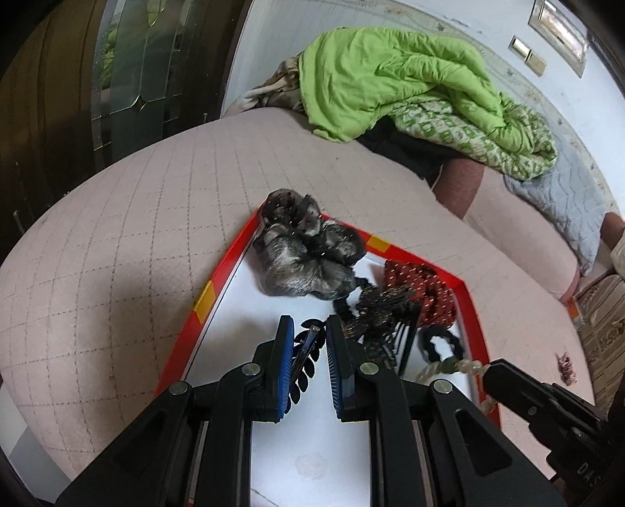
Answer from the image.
So how far away from us is the shallow red-rimmed tray at pixel x=223, y=269 in this picture in mm? No need to be exact. (Use "n/a" if it's out of view.)
Answer: 162
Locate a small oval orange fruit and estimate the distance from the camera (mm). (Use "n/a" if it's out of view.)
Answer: n/a
Give a pixel on a grey scrunchie, and its distance along the optical axis in mm. (Use "n/a" if it's out of view.)
Answer: x=305, y=257, 178 mm
How far away does the spot at pixel x=488, y=299 sit from the point where this was shot in mm? No need to be exact.
Answer: 323
Calculate the distance from the pink quilted bed at pixel x=117, y=218 to the spot at pixel x=135, y=356. Report lengths in mm. No need to be exact. (Use "n/a" if it's out of view.)
Answer: 149
What's the distance between the spot at pixel x=334, y=432 and the spot at pixel x=354, y=457 in mm? No need to be exact.
Answer: 24
